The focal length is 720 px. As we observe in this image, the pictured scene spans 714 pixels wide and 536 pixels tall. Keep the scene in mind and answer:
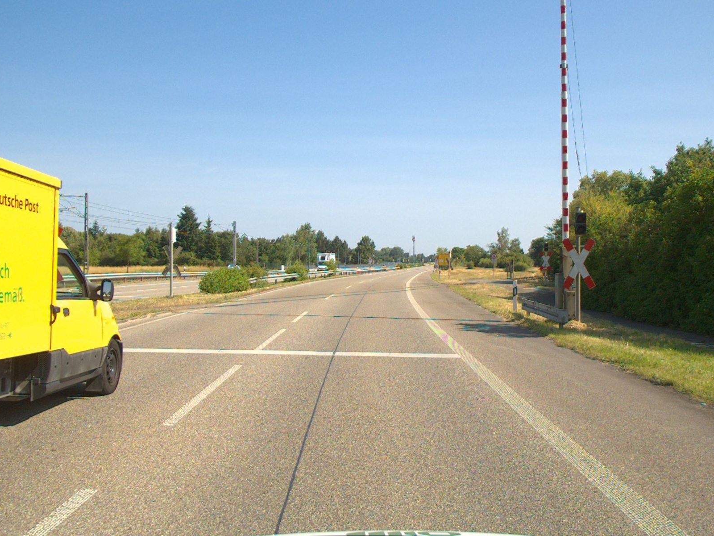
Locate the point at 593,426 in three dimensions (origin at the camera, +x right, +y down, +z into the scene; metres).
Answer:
(2.31, 1.47, 7.02)

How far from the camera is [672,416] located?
24.5 ft

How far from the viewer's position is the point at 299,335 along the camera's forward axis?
1525cm

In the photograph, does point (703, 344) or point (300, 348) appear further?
point (703, 344)

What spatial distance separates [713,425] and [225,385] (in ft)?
18.2

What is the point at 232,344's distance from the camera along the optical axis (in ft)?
44.6

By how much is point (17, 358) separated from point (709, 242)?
63.8ft

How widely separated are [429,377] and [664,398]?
119 inches

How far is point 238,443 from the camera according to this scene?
6231 mm

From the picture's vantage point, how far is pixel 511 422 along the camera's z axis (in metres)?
7.13

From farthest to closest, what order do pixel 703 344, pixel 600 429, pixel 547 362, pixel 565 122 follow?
1. pixel 565 122
2. pixel 703 344
3. pixel 547 362
4. pixel 600 429

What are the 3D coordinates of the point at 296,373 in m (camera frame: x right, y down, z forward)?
(-0.84, 1.40, 10.08)

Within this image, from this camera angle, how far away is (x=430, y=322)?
1882 centimetres

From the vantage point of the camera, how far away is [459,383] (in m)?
9.41

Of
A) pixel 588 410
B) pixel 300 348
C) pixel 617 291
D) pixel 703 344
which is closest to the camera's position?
pixel 588 410

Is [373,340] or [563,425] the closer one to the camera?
[563,425]

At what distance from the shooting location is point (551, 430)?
6834 mm

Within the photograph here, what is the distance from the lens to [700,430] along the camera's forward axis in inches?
270

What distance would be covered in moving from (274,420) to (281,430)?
441 millimetres

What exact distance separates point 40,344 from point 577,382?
21.9 feet

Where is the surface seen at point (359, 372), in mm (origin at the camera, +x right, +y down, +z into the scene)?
(39, 1423, 10315)

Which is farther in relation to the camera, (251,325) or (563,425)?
(251,325)

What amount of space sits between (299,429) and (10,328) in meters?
2.61
